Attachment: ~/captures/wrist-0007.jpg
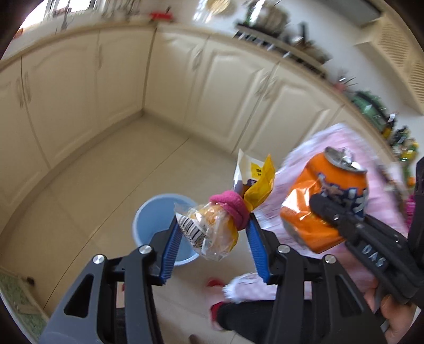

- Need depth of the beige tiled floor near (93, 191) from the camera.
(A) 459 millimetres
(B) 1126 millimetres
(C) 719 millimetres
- C
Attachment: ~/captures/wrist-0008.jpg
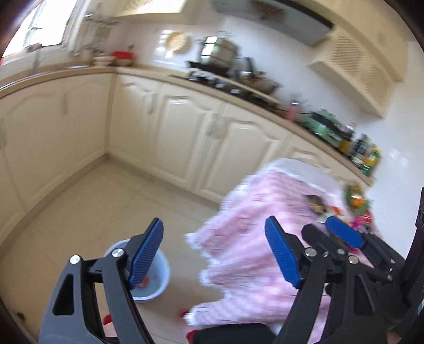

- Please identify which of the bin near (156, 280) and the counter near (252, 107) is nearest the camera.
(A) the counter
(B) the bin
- B
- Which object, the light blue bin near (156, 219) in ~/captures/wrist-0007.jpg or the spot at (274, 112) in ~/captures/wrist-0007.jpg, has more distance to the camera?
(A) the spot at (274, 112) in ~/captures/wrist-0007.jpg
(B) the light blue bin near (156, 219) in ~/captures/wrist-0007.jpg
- A
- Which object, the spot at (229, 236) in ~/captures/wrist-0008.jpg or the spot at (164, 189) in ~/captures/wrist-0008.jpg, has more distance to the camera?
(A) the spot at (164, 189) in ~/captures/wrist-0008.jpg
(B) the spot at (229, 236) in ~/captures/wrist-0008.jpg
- A
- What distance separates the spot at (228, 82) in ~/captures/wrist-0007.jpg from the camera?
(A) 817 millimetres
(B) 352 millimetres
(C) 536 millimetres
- A
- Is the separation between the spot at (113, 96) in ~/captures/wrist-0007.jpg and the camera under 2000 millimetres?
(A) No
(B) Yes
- B
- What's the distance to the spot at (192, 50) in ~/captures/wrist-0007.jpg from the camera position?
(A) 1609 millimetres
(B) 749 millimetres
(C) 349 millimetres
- B
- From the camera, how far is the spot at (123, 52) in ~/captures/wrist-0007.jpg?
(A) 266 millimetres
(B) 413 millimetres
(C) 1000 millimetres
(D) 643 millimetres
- D
